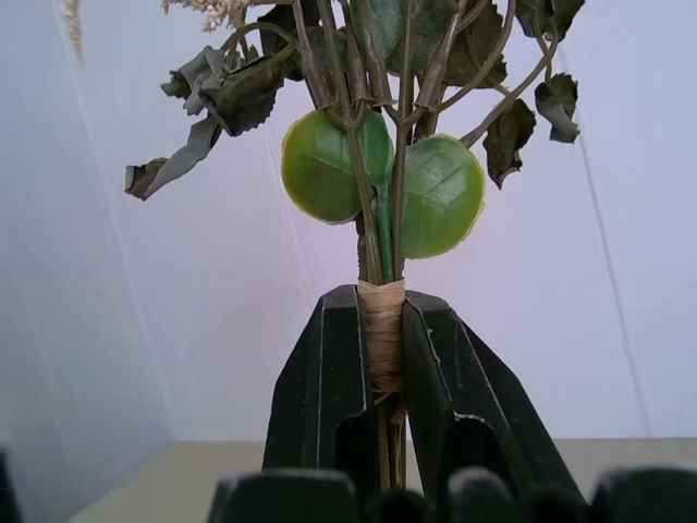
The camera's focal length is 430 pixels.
depth check: the spot at pixel (407, 118) vs the spot at pixel (636, 210), which is farther
=> For the spot at pixel (407, 118) versus the spot at pixel (636, 210), the deeper object is the spot at pixel (636, 210).
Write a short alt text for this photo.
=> Gripper holding a bundle of leafy stems
The leafy bouquet at (381, 185) — depth? Use m.
=> The leafy bouquet at (381, 185) appears at a camera distance of 0.096 metres.
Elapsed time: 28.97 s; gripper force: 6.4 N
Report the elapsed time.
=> The elapsed time is 28.97 s.
How far from the camera would you say the spot at pixel (203, 432) is? Use m.
=> The picture puts the spot at pixel (203, 432) at a depth of 0.820 metres.
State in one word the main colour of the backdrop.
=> White
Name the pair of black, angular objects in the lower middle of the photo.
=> Gripper fingers
